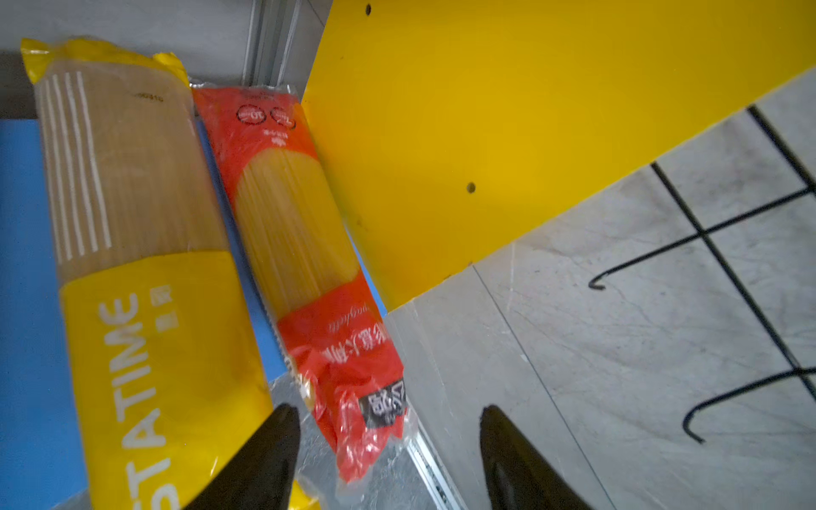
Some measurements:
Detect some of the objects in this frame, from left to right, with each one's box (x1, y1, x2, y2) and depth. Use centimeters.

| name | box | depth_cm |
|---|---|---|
| yellow pasta package | [21, 39, 272, 510] | 13.4 |
| red spaghetti package | [194, 86, 407, 482] | 19.5 |
| yellow panel | [304, 0, 816, 309] | 16.4 |

